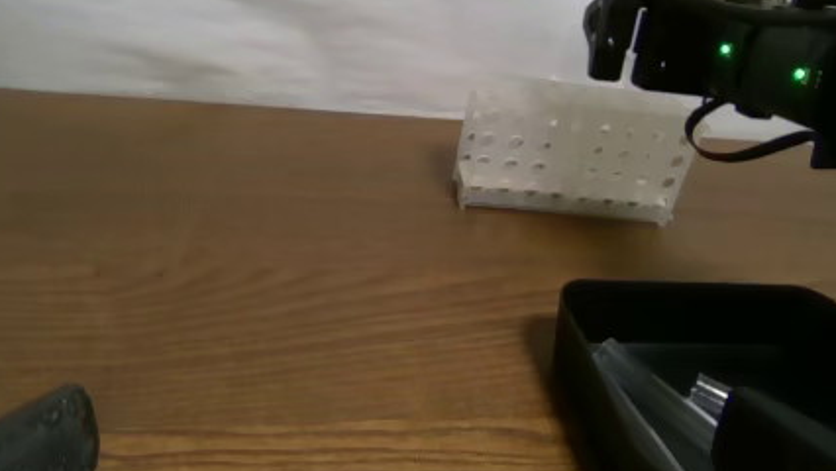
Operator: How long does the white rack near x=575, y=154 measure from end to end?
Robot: Approximately 7.4 inches
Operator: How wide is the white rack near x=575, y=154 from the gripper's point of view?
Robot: Approximately 4.1 inches
